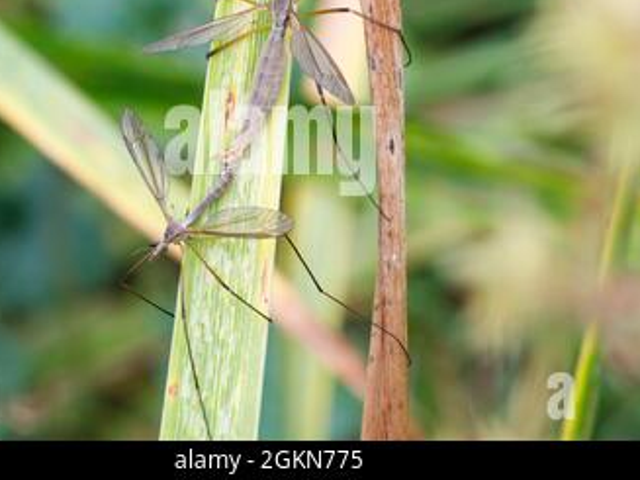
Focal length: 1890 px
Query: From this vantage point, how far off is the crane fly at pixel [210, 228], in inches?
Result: Roughly 9.3in.
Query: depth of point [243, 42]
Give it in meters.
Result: The camera is 0.240m from point [243, 42].
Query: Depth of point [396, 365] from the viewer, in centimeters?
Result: About 22.8cm from the camera.
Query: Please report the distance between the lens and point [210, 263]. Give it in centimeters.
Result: It's 23.4cm away.
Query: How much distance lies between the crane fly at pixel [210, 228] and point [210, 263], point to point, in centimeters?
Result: They're about 0.5cm apart.
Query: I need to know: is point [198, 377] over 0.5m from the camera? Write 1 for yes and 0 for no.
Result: 0
